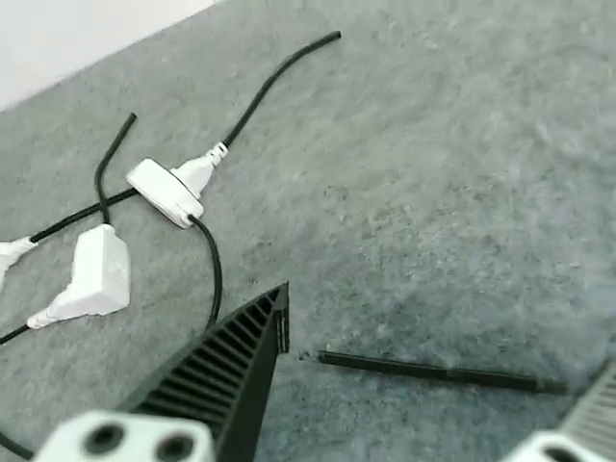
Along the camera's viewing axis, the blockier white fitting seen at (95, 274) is 9.7 inches out.
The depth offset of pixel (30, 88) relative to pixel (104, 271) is 7.8 inches.
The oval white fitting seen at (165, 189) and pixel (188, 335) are 3.5 inches apart.
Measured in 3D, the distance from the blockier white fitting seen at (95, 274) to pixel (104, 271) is 0.2 inches.
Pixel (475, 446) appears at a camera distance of 6.5 inches.
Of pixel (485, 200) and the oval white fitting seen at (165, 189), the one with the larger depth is the oval white fitting seen at (165, 189).
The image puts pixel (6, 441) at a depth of 9.6 inches.
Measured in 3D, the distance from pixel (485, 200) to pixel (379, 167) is 2.3 inches.
